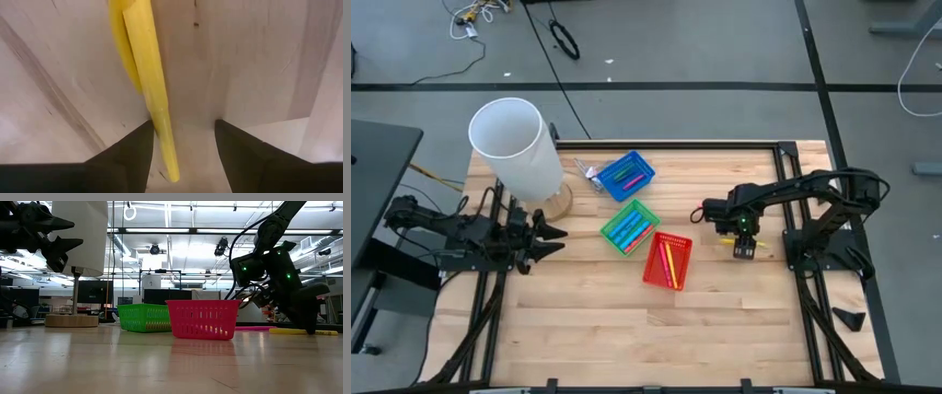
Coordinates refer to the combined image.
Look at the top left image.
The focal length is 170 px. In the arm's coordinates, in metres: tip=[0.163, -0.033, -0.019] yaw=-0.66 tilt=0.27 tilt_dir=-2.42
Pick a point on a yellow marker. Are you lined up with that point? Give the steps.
Yellow marker: at (148, 80)
Spot straight below the gripper: (186, 126)
Gap right in the image ≈ -0.020 m
Gap up in the image ≈ 0.039 m
Image right, in the arm's axes = (cos(yaw), sin(yaw)) = (cos(-0.66), sin(-0.66)) = (0.790, -0.613)
Image up, in the arm's axes = (-sin(yaw), cos(yaw)) = (0.613, 0.790)
Move = gap right × image right + gap up × image up = -0.020 × (0.790, -0.613) + 0.039 × (0.613, 0.790) = (0.008, 0.043) m
New position = tip + move = (0.163, -0.033) + (0.008, 0.043) = (0.171, 0.010) m
Length of the move = √(0.008² + 0.043²) = 0.044 m
Lined up (within 0.02 m)? 0.044 ≥ 0.02, so no
